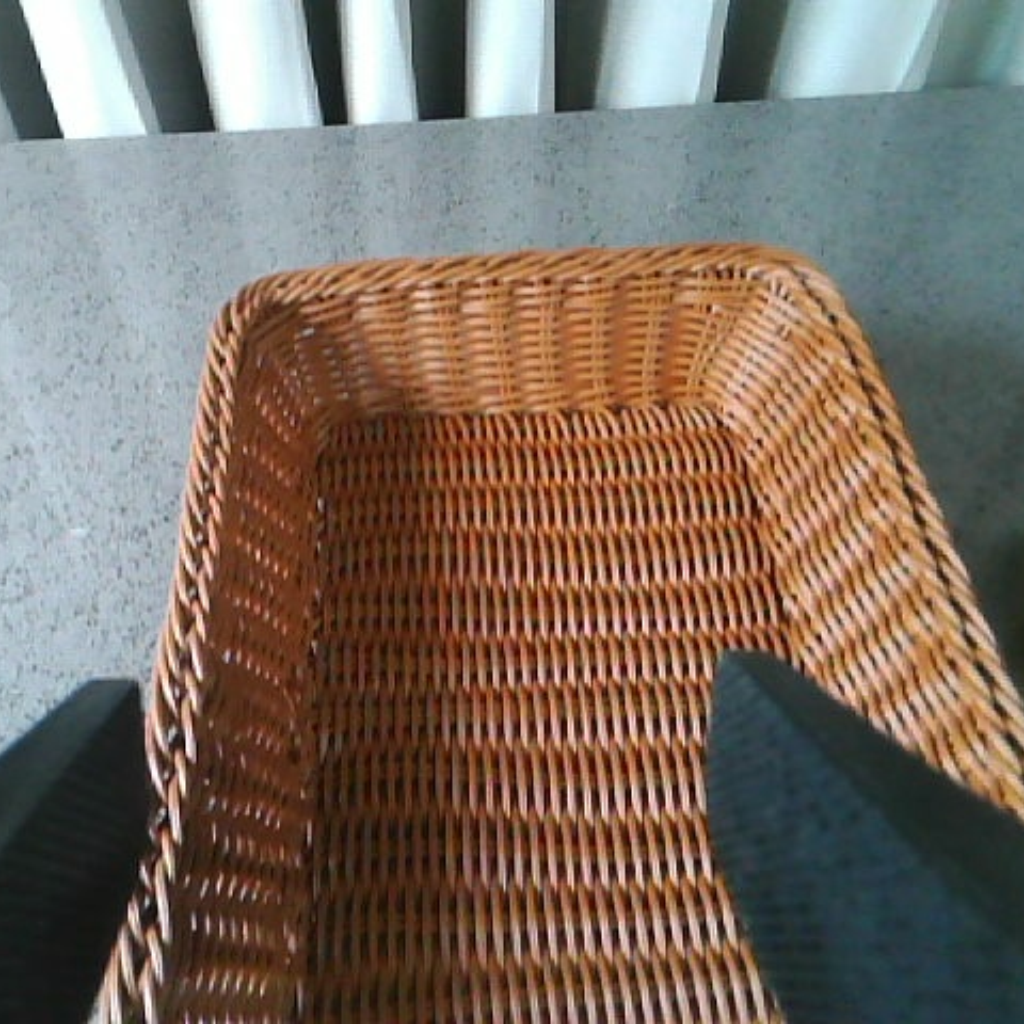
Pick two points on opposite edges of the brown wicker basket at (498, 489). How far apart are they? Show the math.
Physical size: about 24.3 cm
Edges: (165, 633), (988, 633)
Size in pixels = 988 - 165 = 823 px
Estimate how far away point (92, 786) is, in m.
0.095
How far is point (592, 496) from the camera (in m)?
0.416
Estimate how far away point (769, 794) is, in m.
0.099
